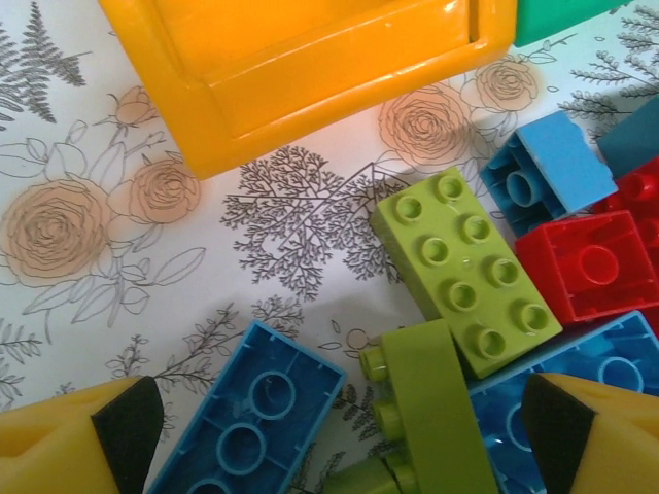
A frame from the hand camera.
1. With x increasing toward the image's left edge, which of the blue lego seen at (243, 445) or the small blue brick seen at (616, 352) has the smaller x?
the small blue brick
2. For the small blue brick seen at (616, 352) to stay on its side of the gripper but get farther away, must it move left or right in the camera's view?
right
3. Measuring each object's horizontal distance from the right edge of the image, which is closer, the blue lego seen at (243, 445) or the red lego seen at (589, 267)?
the red lego
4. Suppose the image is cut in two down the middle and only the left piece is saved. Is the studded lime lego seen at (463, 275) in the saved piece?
no
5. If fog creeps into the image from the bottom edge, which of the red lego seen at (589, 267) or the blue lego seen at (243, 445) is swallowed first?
the blue lego
